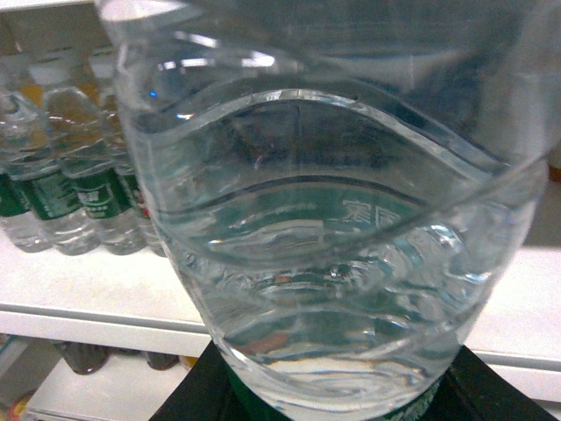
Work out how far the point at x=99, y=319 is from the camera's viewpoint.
~36.9 centimeters
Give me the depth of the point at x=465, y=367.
~6.8 centimeters
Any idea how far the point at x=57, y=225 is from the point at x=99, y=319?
~13.3 centimeters
